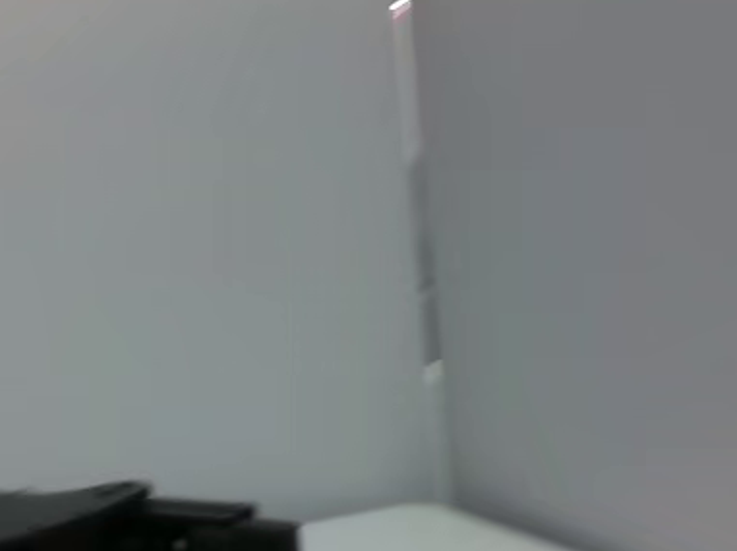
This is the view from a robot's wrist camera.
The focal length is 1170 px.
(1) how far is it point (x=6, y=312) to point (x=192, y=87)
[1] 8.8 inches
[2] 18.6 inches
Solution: 1
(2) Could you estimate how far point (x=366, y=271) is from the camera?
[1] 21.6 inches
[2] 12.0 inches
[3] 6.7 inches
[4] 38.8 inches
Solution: 4
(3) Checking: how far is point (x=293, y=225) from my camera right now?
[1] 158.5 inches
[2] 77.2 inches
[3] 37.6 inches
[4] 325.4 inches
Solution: 3
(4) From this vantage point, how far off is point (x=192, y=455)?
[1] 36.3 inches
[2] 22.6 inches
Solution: 1
